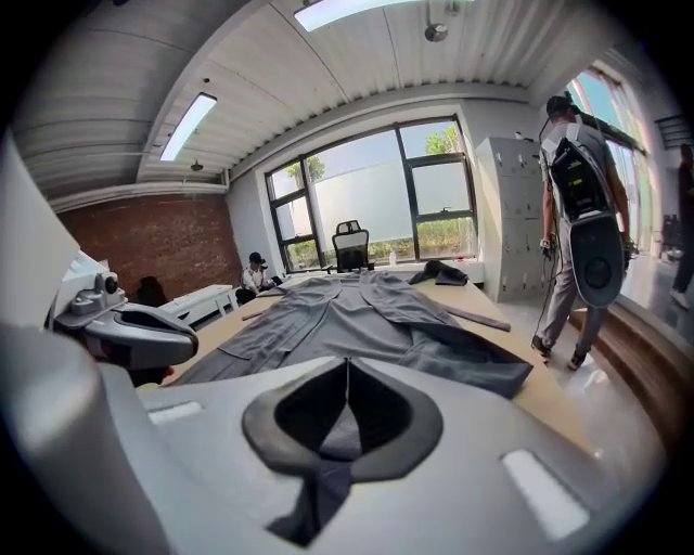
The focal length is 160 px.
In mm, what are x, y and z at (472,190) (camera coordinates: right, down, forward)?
(1731, -1237, 1807)

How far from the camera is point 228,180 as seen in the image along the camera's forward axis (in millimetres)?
2629

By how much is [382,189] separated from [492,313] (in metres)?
2.467

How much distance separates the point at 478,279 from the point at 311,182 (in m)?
3.067

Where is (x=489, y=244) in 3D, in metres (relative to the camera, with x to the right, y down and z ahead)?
(1.722, -0.414, 1.616)

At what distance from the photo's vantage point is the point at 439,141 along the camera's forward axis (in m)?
1.779

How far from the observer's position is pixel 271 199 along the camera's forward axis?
9.597ft

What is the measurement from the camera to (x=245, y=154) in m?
2.298

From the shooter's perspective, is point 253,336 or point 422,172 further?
point 422,172

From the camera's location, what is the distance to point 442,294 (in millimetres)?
478

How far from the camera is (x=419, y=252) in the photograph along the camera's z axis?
236.3 centimetres

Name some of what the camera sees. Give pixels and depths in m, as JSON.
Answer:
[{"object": "garment", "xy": [357, 314], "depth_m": 0.453}]

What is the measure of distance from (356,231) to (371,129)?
66.93 inches

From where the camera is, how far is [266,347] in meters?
0.354

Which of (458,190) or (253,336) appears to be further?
(458,190)

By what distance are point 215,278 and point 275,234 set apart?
157.1 centimetres

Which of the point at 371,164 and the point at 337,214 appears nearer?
the point at 371,164

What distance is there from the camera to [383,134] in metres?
2.004
